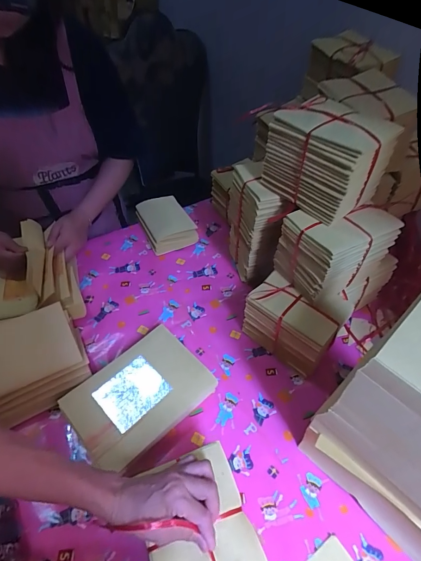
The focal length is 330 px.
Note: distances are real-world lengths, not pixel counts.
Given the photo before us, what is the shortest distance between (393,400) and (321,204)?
1.066 feet

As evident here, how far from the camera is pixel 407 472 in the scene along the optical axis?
1.169 feet

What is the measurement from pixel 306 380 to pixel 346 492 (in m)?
0.187

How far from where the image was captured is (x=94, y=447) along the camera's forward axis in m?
0.519

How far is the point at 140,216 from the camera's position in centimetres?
90.8

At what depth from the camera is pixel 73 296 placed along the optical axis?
69.2cm

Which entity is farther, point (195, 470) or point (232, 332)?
point (232, 332)

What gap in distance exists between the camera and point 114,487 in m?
0.384

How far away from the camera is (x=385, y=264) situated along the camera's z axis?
0.638 m

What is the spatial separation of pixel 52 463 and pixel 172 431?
253 millimetres

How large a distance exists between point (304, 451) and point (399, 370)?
1.144 feet

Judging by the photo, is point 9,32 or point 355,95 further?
point 9,32

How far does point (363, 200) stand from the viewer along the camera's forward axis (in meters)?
0.556

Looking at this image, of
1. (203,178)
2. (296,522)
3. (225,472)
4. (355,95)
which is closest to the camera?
(225,472)

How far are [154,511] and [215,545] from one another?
8.9cm

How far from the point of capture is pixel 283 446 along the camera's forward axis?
0.569 metres

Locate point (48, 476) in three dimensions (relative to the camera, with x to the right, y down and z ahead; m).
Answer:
(-0.175, 0.213, 0.360)

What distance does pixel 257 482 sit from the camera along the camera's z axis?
0.536 m

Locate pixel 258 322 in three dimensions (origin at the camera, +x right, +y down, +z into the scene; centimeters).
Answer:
(9.3, 8.2, 64.3)

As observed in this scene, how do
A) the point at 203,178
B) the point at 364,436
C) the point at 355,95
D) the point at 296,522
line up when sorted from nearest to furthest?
1. the point at 364,436
2. the point at 296,522
3. the point at 355,95
4. the point at 203,178

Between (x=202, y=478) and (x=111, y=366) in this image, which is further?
(x=111, y=366)

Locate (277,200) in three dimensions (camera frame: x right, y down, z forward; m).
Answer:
(0.121, -0.144, 0.599)

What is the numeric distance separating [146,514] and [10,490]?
0.144 metres
